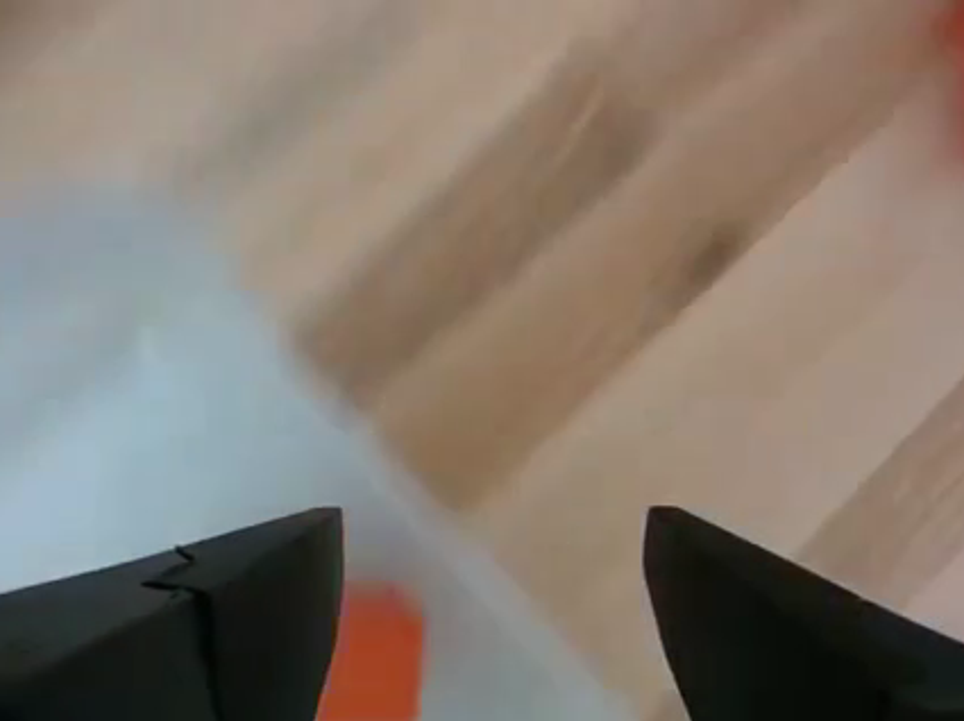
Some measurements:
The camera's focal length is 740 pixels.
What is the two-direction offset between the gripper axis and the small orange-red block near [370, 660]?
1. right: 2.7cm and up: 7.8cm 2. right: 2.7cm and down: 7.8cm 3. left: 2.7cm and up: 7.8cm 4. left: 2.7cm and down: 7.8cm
4.
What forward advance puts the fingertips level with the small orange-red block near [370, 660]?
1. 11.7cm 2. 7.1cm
2.
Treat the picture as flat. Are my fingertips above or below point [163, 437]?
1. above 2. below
2.
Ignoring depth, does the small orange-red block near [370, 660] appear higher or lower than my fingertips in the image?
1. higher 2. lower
2.
